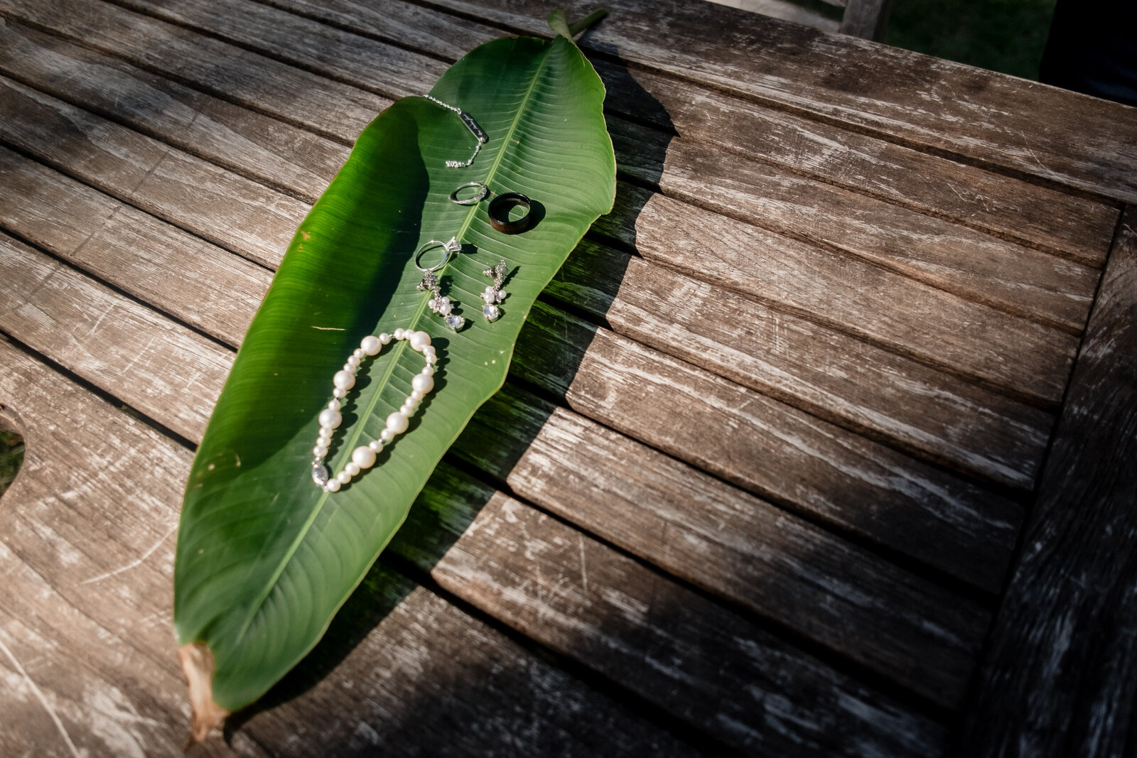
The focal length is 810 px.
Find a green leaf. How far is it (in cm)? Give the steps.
Location: (345, 298)
Opposite edges: (202, 735), (561, 36)
Size in pixels = √((561 − 202)² + (735 − 36)²) = 786 px
Physical size ≈ 34.0 cm
Depth = focal length × physical size ÷ size in pixels = 810 × 34.0 ÷ 786 = 35.0 cm
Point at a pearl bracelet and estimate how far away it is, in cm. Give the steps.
Location: (392, 420)
Opposite edges: (318, 486), (418, 332)
Size in pixels = √((418 − 318)² + (486 − 332)²) = 184 px
Physical size ≈ 7.6 cm
Depth = focal length × physical size ÷ size in pixels = 810 × 7.6 ÷ 184 = 33.5 cm
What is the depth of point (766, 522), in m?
0.324
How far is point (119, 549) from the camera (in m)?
0.333
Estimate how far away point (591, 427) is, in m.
0.353
